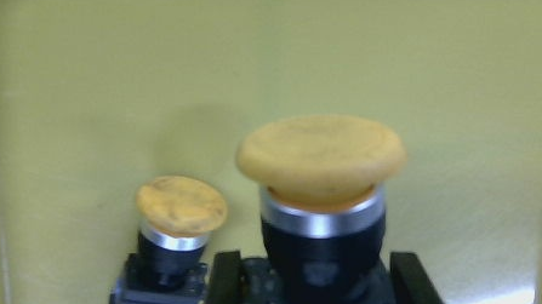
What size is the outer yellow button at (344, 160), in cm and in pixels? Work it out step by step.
Real size ~ 4.3 cm
Endpoints: (237, 160), (405, 160)
Size in the image = 405 - 237 = 168 px
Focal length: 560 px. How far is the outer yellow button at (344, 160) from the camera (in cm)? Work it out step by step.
Distance from the camera = focal length * real size / size in the image = 560 * 4.3 / 168 = 14.3 cm
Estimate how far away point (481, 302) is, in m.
0.304
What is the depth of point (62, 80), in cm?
23.2
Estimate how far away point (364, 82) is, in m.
0.258
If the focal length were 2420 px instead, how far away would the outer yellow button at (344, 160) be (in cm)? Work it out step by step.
Distance from the camera = focal length * real size / size in the image = 2420 * 4.3 / 168 = 61.9 cm
